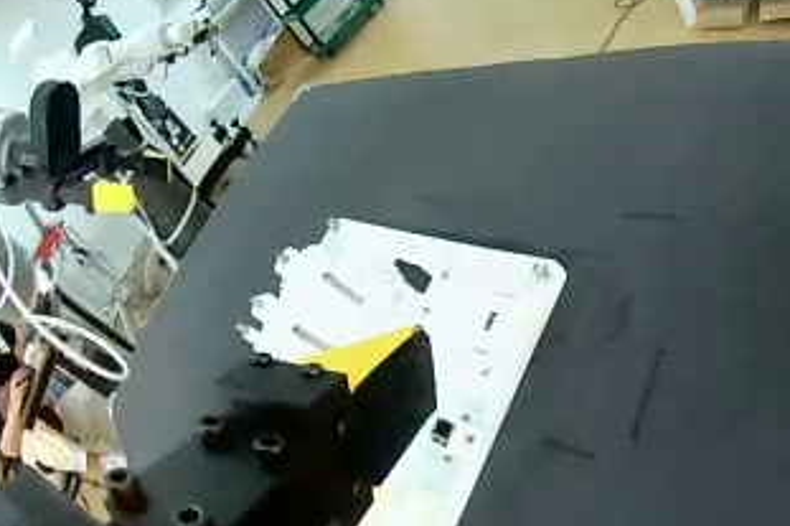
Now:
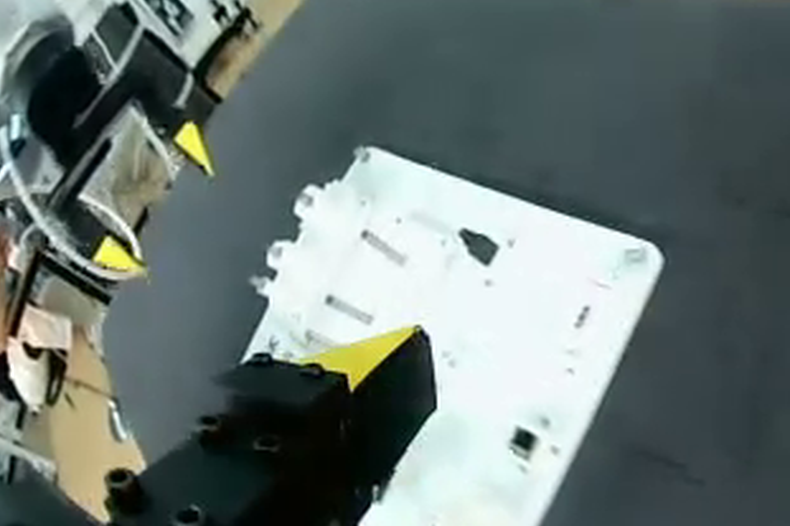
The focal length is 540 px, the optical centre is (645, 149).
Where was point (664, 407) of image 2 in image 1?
[566, 397]
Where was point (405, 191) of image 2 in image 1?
[365, 248]
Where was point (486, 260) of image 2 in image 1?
[422, 289]
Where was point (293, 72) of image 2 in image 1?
[280, 164]
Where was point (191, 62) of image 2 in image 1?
[195, 180]
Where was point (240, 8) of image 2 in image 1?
[238, 128]
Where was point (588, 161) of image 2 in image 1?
[510, 202]
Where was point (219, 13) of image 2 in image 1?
[220, 133]
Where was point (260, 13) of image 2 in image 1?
[257, 132]
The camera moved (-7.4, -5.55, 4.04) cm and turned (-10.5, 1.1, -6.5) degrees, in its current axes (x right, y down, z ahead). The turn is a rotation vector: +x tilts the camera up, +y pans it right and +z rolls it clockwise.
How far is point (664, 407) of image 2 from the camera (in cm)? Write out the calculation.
In image 1: (566, 397)
Lens distortion: too large to triangulate
Depth ≈ 26.5 cm
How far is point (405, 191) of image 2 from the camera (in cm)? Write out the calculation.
In image 1: (365, 248)
Lens distortion: too large to triangulate
Depth ≈ 40.1 cm
